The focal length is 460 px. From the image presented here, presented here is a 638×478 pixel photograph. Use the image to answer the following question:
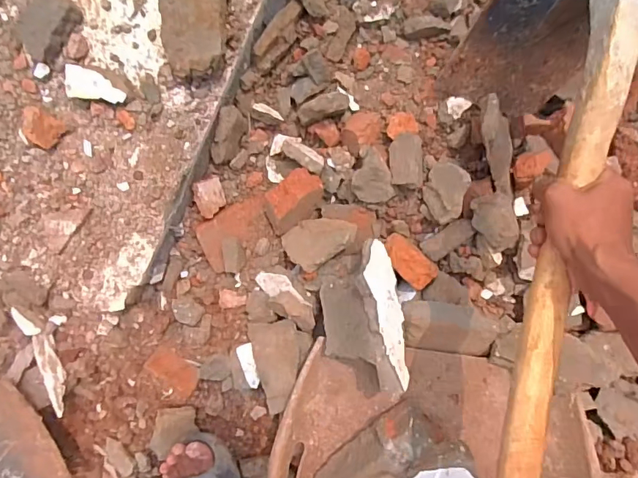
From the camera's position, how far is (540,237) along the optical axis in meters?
0.434

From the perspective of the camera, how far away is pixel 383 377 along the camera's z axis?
57.4 centimetres

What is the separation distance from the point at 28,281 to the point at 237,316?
0.286 metres

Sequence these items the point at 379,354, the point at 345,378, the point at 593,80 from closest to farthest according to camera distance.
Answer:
the point at 593,80 → the point at 379,354 → the point at 345,378

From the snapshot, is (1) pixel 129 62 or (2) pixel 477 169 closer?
(1) pixel 129 62

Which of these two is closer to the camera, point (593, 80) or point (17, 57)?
point (593, 80)

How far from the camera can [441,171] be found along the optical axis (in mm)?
638

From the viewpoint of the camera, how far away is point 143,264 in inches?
24.40

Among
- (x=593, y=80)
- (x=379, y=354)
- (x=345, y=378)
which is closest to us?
(x=593, y=80)

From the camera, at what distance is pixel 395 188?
2.193 feet

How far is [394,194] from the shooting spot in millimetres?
658

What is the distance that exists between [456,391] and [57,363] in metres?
0.561

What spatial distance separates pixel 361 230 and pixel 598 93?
1.146ft

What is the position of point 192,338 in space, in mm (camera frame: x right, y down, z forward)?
(-194, 151, 706)

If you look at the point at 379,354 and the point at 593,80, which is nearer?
the point at 593,80

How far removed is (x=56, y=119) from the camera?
0.597 metres

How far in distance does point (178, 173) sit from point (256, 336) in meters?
0.266

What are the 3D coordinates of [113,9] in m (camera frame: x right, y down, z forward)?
(-0.263, -0.292, 0.589)

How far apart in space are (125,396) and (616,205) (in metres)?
0.643

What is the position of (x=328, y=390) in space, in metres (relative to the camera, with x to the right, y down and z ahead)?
(0.013, 0.221, 0.673)

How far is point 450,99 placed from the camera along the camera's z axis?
662mm

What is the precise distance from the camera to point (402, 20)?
0.679 metres

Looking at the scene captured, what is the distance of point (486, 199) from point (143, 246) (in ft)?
1.527
